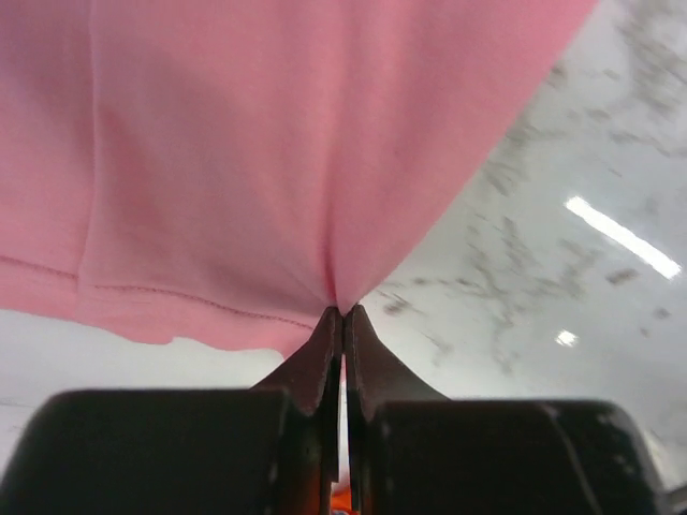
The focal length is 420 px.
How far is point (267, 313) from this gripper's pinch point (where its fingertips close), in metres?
0.03

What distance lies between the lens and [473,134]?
11.6 centimetres

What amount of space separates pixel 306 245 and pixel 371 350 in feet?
0.15

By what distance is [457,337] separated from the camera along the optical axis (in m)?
0.18

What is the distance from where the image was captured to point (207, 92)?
0.11 metres

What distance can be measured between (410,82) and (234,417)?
0.10 m

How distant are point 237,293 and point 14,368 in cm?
11.9

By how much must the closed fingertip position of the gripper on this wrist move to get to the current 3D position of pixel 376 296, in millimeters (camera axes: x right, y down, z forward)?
(12, -4, 12)

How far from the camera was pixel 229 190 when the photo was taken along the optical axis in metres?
0.12

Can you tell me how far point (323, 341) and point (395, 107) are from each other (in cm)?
6.4

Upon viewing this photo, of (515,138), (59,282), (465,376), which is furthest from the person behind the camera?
(465,376)

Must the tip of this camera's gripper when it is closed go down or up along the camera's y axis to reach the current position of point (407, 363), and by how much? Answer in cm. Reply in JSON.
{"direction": "down", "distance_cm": 2.8}

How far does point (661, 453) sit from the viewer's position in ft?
0.85

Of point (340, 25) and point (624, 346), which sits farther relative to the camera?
point (624, 346)

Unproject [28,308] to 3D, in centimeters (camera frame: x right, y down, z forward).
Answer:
(-11.9, 1.8, 15.4)

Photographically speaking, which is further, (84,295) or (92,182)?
(84,295)

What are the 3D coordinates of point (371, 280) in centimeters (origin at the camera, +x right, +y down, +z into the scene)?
(0.8, 0.7, 14.8)

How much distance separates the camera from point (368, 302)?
16.3 cm

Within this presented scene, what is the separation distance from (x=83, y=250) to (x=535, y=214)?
149 millimetres

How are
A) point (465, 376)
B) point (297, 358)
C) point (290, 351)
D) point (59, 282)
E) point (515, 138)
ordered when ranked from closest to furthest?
point (297, 358) → point (515, 138) → point (59, 282) → point (290, 351) → point (465, 376)

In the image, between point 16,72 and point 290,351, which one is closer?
point 16,72

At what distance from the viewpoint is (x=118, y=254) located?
0.452 feet

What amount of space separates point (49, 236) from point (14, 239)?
0.47 inches

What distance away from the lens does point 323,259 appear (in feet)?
0.45

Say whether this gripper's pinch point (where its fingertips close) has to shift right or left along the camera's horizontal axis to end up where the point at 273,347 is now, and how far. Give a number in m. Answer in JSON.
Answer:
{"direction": "left", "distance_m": 0.030}

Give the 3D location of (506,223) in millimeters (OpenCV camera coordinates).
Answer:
(52, -12, 140)

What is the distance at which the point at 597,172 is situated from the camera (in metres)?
0.13
